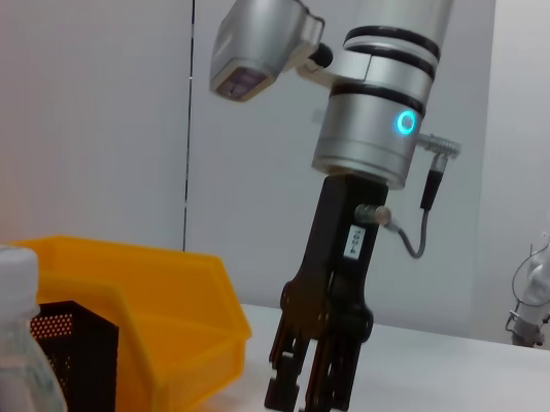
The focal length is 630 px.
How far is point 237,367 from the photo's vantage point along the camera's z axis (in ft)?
1.675

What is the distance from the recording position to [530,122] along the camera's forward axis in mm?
2358

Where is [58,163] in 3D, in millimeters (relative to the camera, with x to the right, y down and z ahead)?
(-224, -44, 643)

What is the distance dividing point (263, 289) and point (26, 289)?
708 mm

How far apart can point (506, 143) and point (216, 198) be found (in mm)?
1770

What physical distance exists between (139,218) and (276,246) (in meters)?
0.196

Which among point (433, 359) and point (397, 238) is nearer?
point (433, 359)

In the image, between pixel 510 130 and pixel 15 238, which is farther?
pixel 510 130

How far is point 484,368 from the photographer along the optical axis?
26.28 inches

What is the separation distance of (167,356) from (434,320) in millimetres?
414

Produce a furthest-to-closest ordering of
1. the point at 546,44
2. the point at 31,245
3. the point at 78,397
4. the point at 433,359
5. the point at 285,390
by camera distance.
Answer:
the point at 546,44 → the point at 433,359 → the point at 31,245 → the point at 285,390 → the point at 78,397

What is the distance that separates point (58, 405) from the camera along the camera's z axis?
0.198 metres

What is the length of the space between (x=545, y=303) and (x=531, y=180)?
0.652 m

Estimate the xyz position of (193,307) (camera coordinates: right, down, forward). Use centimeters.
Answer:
(-7.0, 8.7, 53.7)

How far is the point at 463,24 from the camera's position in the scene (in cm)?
79.0

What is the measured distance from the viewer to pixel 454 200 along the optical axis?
80.5cm

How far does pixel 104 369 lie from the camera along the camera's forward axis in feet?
1.141

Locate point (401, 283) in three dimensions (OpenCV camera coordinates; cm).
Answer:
(16.4, 10.2, 82.9)

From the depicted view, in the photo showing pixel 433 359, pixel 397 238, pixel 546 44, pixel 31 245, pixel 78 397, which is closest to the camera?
pixel 78 397

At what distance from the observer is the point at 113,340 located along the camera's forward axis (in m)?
0.351

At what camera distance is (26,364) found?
0.188 m

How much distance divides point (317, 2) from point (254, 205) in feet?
0.931

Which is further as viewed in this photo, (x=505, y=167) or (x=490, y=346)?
(x=505, y=167)
